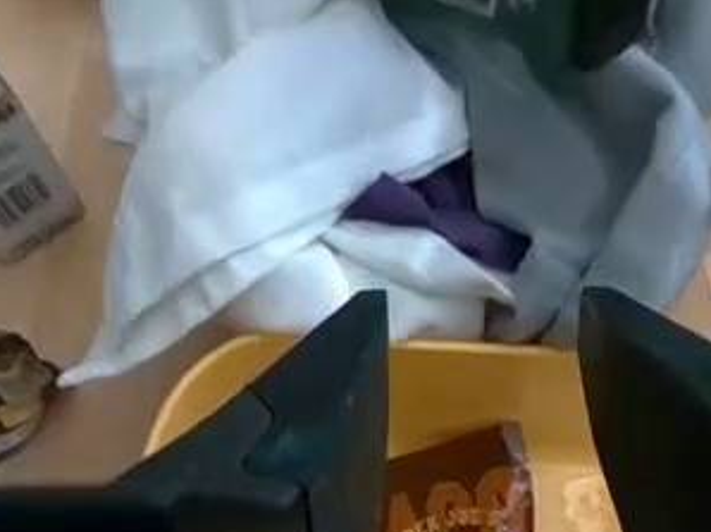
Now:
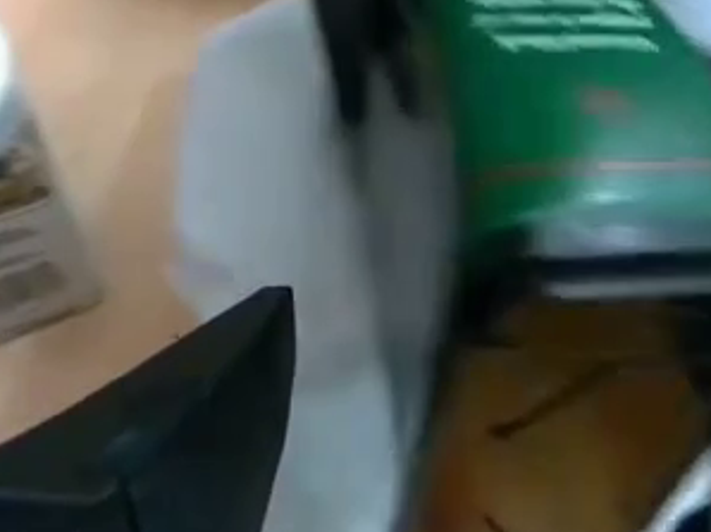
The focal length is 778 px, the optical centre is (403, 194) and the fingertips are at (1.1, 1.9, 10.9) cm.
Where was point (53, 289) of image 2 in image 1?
[43, 201]
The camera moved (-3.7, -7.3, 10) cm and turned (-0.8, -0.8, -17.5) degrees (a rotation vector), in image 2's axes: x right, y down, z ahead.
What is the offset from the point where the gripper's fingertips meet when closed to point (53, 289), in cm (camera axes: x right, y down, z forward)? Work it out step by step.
In image 1: (43, 201)
Lens distortion: small
Without the rotation = (43, 201) rotated by (0.8, 0.8, 17.5) degrees = (72, 84)
Disparity in y = 84 - 289 = -205 px
Pixels from centre = 84 - 194 = -110 px
Depth = (focal length * move down - pixels from centre * move ahead) / disparity = (778 * (-7.3) - (-110) * 10) / (-205) = (-5679.4 - (-1100)) / (-205) = -4579.4 / (-205) = 22.3 cm
Right of the camera = (x - centre x) * depth / focal length = (53 - 403) * 22.3 / 778 = -10.0 cm
Down from the camera = (y - centre y) * depth / focal length = (289 - 194) * 22.3 / 778 = 2.7 cm
Offset = (right, down, depth) - fingertips = (-10.0, 2.7, 22.3) - (1.1, 1.9, 10.9) = (-11.1, 0.8, 11.4) cm
Between the fingers? no
